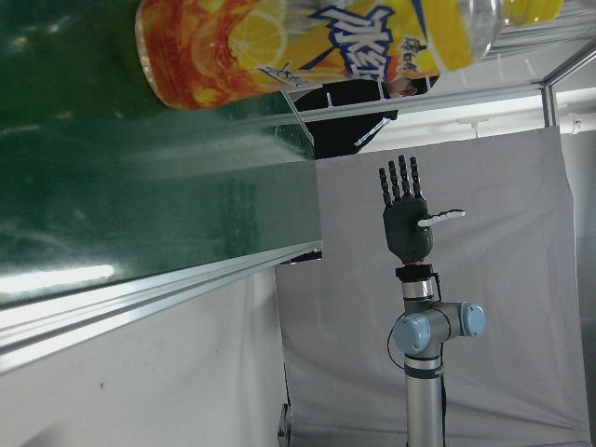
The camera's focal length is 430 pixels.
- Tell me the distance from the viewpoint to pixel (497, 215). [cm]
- About 132.7 centimeters.
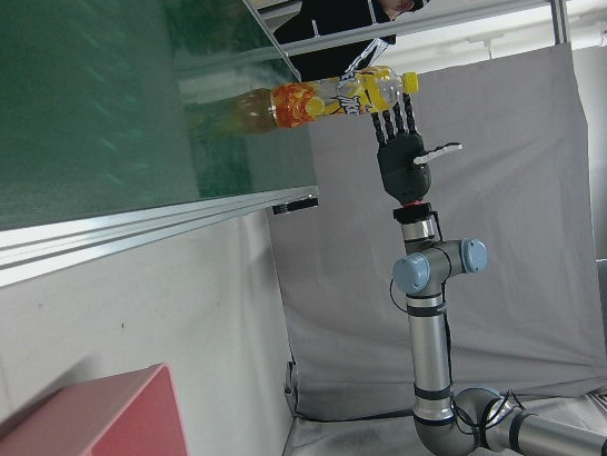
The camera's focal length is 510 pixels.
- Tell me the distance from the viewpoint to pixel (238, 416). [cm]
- About 101.1 centimeters.
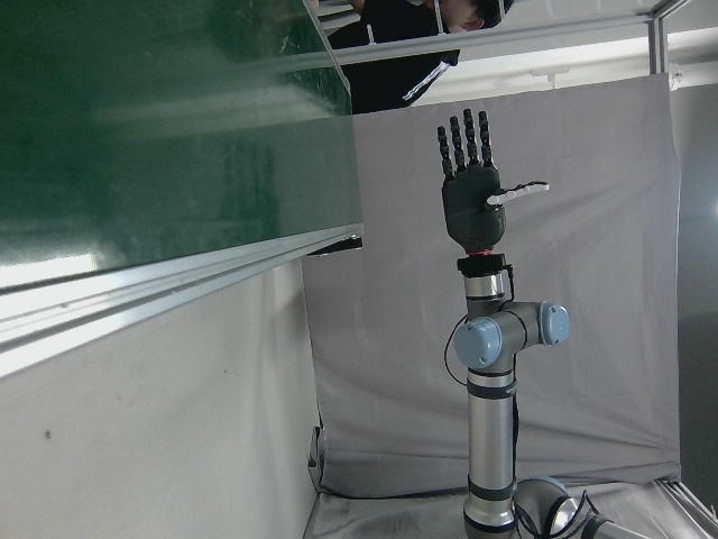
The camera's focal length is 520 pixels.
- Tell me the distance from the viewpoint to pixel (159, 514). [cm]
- About 55.4 centimeters.
